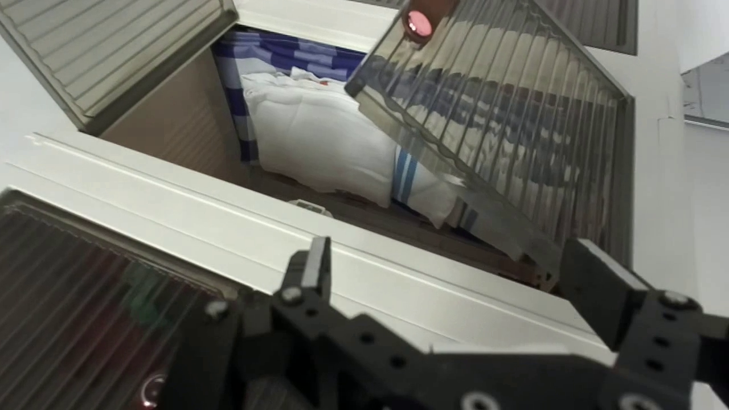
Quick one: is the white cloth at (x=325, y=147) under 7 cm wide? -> No.
